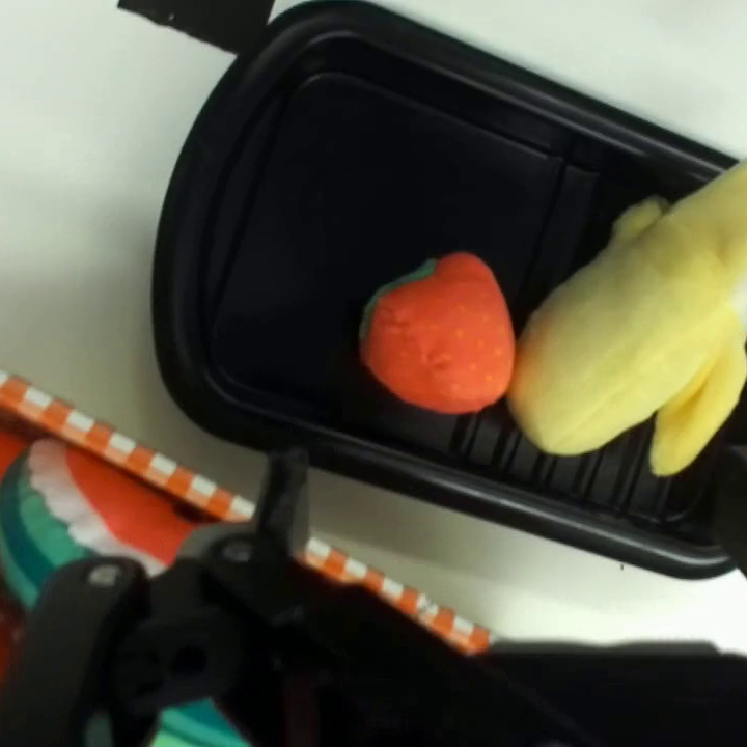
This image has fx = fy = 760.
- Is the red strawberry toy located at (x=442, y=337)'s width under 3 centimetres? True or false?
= False.
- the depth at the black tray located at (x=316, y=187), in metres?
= 0.277
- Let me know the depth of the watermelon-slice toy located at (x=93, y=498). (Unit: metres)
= 0.188
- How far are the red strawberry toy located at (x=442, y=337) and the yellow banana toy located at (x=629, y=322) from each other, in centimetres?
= 5.9
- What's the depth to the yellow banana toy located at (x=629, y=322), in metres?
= 0.239
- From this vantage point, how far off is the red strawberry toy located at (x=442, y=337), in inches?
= 9.4
